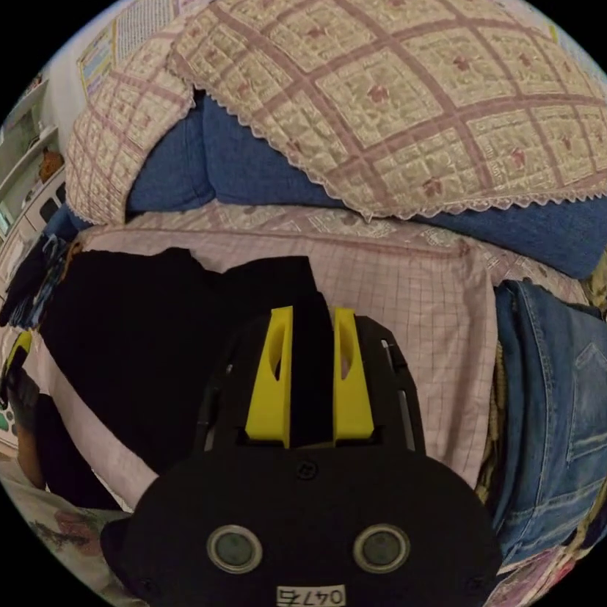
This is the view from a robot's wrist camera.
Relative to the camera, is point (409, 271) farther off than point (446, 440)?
Yep.

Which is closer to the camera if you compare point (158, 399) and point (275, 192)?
Point (158, 399).

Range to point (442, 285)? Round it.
29cm.

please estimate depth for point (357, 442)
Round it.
6cm.

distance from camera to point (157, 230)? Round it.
50cm.

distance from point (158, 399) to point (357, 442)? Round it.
32cm.

